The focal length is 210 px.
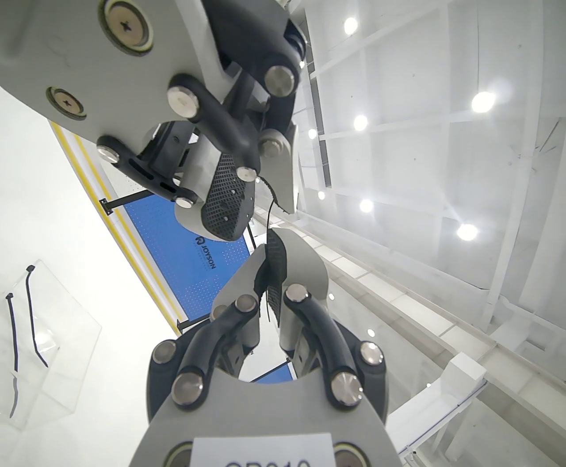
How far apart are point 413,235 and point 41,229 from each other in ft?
15.896

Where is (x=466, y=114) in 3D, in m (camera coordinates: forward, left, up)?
(2.801, -2.779, 1.734)

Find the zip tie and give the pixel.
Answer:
(267,216)

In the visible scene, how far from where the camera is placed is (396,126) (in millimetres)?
3668

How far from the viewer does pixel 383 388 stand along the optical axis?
0.061 m

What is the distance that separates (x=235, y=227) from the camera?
0.119 metres

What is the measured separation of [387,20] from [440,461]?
313.49 inches

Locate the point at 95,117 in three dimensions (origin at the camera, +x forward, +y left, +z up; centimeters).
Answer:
(6.7, 5.7, 3.8)

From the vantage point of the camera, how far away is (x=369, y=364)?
6.6 centimetres

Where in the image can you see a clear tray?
(66, 353)

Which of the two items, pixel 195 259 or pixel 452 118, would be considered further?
pixel 452 118

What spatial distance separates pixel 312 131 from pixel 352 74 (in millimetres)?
1471

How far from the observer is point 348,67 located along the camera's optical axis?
158.75 inches

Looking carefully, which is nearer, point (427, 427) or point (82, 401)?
point (82, 401)

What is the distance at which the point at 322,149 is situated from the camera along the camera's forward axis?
5.271 metres

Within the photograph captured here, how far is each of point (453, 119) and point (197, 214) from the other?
4.305m

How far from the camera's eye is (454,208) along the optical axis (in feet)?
10.875

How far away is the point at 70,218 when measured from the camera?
1.023 feet

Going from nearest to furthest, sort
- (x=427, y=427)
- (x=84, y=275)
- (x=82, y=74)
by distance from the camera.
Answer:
(x=82, y=74) < (x=84, y=275) < (x=427, y=427)
